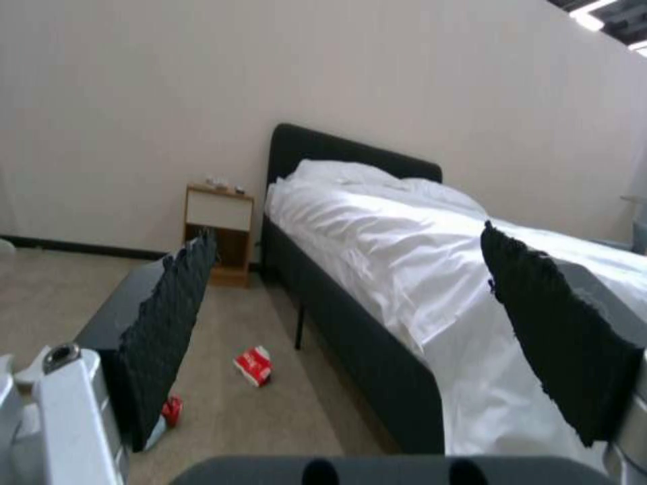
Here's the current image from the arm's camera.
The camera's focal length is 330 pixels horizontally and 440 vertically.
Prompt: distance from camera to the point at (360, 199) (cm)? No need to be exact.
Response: 113 cm

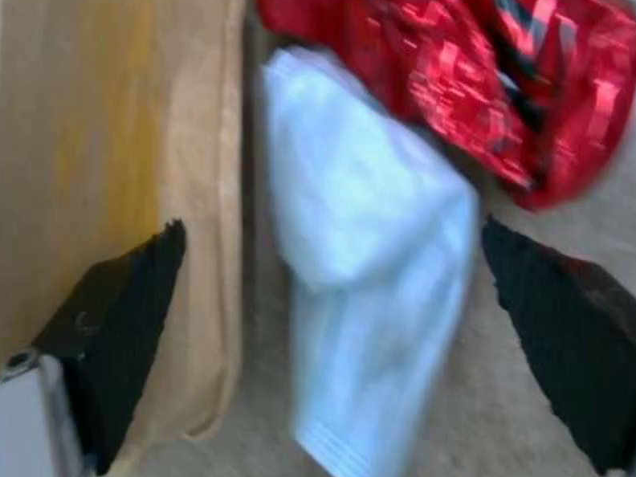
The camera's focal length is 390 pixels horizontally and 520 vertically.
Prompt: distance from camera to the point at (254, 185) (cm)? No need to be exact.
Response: 16 cm

